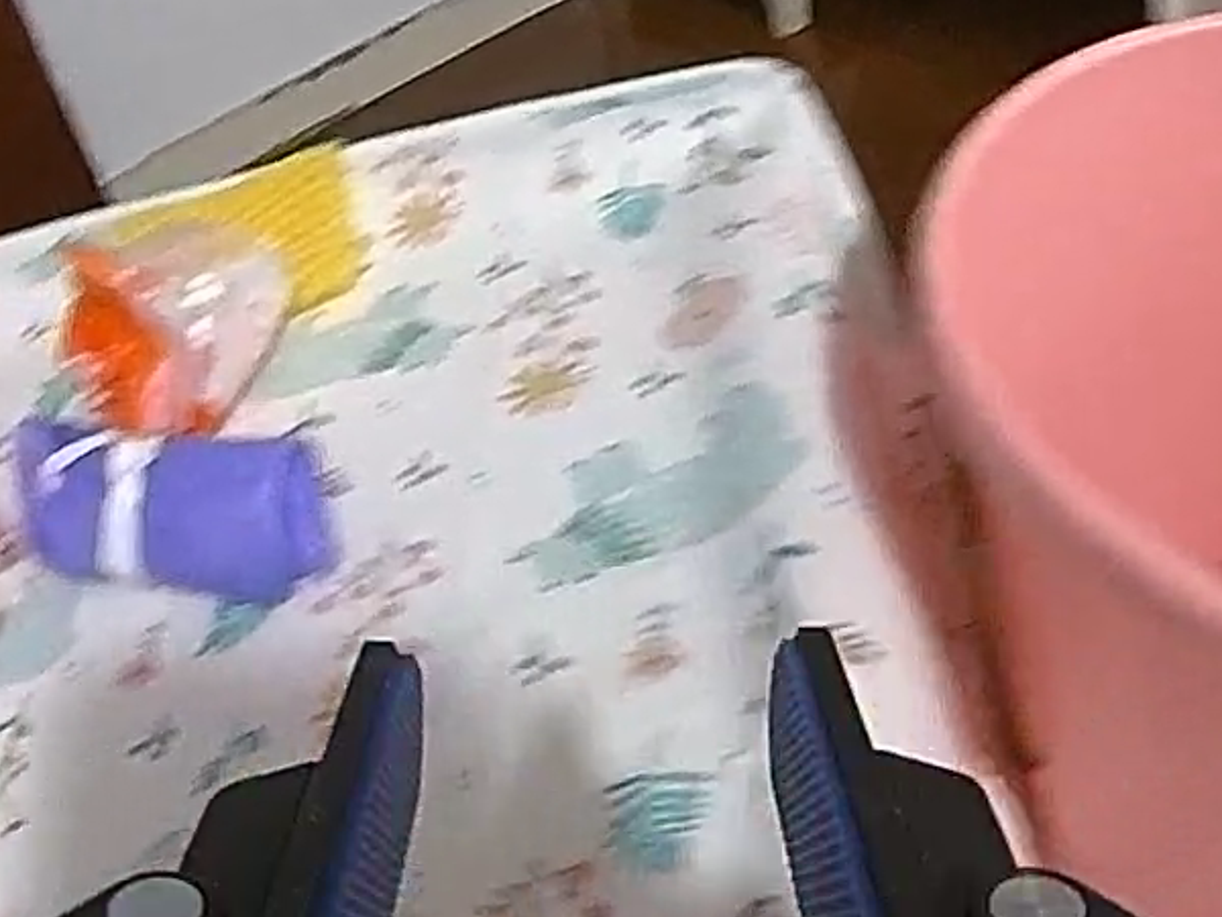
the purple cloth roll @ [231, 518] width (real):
3 cm
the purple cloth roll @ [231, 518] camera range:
26 cm
